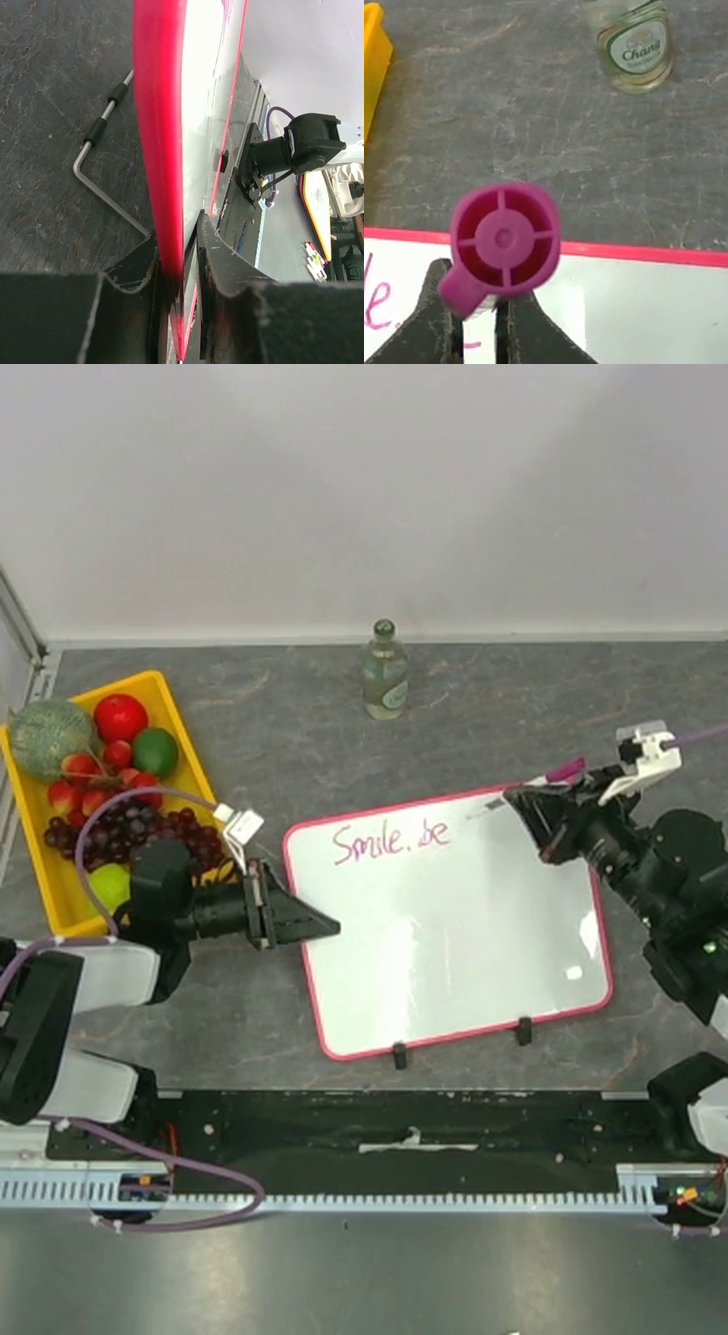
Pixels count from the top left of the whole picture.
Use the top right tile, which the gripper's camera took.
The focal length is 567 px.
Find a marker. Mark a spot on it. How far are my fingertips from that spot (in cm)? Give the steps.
Where the fingertips would meet: pixel (481, 276), depth ≈ 14.9 cm
Marker: pixel (502, 243), depth ≈ 8.6 cm
Ahead = object depth - fingertip depth = 8.6 - 14.9 = -6.3 cm
Right of the fingertips ≈ 0.4 cm
Down from the fingertips ≈ -1.3 cm
Straight-line distance = √(ahead² + right² + down²) = √((-6.3)² + 0.4² + (-1.3)²) = 6.4 cm
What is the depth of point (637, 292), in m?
0.229
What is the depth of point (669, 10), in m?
0.569
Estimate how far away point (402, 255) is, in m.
0.293
